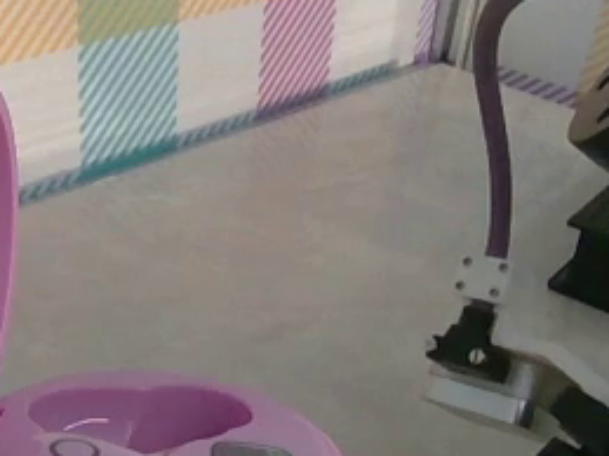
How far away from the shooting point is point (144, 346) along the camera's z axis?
1.473 ft

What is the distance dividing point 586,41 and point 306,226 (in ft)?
1.311

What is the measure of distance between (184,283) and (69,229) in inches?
3.45

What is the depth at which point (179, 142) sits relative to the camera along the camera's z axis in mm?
690

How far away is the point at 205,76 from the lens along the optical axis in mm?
686

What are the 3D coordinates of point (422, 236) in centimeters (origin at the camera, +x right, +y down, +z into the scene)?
(6.8, 0.5, 58.0)

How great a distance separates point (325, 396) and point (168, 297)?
0.106 m

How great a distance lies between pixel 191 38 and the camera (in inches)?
25.97

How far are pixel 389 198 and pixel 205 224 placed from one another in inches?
5.05

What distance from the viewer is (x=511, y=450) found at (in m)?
0.422

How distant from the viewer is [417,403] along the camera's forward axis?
1.452 feet

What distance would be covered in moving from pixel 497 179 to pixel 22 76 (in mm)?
340

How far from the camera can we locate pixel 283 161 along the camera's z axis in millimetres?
649

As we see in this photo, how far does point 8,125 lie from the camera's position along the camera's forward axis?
0.319ft

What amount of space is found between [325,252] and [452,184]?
5.40 inches

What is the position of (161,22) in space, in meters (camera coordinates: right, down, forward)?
(-0.099, -0.141, 0.631)

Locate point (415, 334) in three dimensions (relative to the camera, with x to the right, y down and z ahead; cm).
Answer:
(5.4, 5.5, 48.9)

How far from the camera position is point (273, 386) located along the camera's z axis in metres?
0.438
